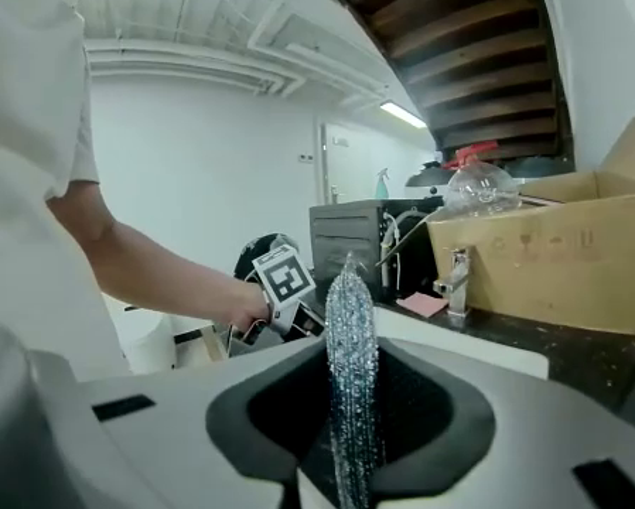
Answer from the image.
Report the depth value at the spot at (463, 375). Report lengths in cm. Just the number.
5.8
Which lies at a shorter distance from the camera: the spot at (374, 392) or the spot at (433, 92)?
spot at (374, 392)
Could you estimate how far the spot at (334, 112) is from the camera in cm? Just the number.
260.4
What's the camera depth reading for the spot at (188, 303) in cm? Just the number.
27.3
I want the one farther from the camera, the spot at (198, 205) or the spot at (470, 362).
spot at (198, 205)
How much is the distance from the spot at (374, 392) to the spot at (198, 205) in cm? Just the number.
225.9
